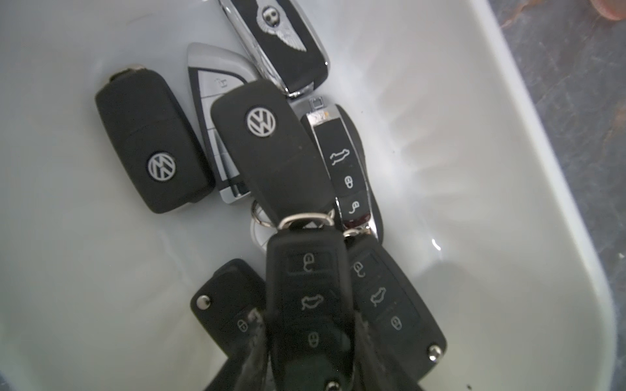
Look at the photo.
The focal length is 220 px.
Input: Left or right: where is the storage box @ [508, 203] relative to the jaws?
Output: right
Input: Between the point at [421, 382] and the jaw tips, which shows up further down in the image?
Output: the point at [421, 382]
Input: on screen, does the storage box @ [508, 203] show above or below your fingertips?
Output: above
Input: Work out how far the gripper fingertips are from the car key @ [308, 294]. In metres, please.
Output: 0.020 m
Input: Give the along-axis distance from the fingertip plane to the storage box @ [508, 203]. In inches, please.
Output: 0.9 in
